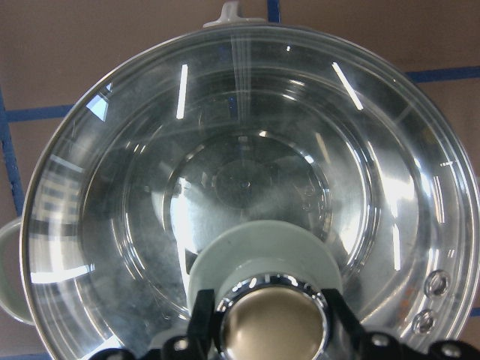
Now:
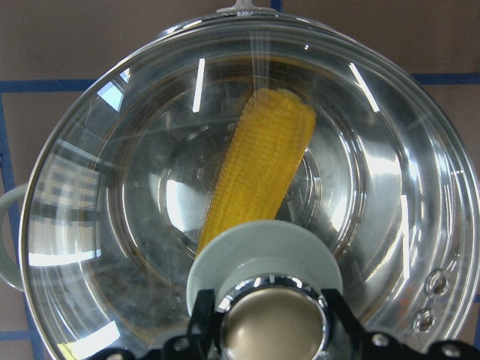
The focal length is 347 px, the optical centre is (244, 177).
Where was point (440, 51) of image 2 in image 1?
[454, 44]
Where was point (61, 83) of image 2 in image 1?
[65, 108]
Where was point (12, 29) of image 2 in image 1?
[15, 59]
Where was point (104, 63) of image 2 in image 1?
hidden
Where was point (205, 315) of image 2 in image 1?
on the gripper
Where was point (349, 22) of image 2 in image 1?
[354, 22]
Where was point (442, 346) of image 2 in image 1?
on the gripper
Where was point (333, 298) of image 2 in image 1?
on the gripper
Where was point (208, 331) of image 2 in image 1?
on the gripper
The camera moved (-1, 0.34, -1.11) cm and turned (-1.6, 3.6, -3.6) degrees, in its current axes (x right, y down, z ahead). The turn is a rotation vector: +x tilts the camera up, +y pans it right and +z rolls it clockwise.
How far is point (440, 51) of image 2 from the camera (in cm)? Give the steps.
In image 1: (454, 44)
Lens distortion: small
With the camera's turn undone = (454, 44) rotated by (1.6, -3.6, 3.6) degrees = (435, 50)
Parallax in x = 435 - 440 = -5 px, too small to triangulate
Estimated depth ≈ 31.9 cm
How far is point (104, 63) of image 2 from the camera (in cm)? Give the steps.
In image 1: hidden, so can't triangulate
Estimated depth ≈ 29.1 cm
